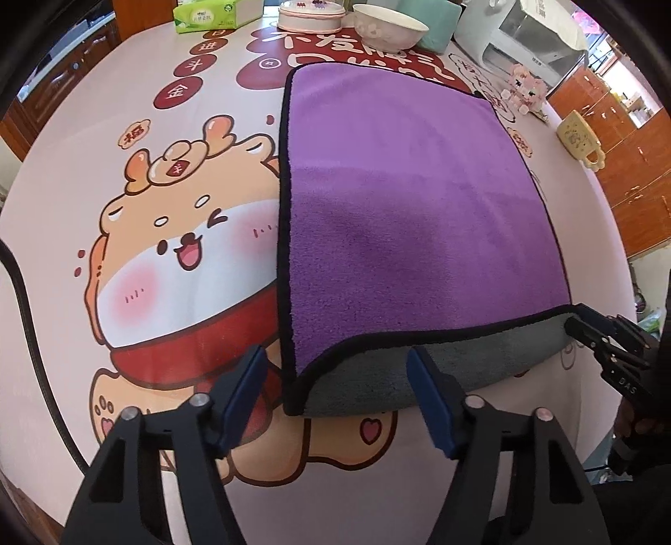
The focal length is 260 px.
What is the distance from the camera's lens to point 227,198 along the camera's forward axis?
15.6 centimetres

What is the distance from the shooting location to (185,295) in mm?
136

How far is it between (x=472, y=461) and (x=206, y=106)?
0.292 meters

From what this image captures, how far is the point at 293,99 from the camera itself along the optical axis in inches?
7.33

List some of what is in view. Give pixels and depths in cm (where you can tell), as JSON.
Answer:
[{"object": "table", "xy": [125, 105]}, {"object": "towel", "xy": [419, 201], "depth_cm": 17.9}]

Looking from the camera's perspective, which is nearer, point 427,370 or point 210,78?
point 427,370

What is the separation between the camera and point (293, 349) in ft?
0.449

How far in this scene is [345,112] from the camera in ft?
0.626

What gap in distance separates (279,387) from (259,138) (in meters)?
0.179

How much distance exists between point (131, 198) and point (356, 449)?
0.769 ft

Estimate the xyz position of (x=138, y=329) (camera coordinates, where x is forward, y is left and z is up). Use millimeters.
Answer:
(125, 121, -28)

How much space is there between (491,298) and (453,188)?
9.6cm

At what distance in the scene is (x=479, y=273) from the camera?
174 millimetres

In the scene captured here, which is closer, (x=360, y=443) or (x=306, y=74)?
(x=360, y=443)

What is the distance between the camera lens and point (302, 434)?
5.07 inches

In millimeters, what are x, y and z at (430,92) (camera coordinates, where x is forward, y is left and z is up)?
(232, -116, 232)

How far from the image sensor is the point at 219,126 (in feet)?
0.562

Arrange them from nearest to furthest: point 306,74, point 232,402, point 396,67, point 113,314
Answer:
point 232,402, point 113,314, point 306,74, point 396,67
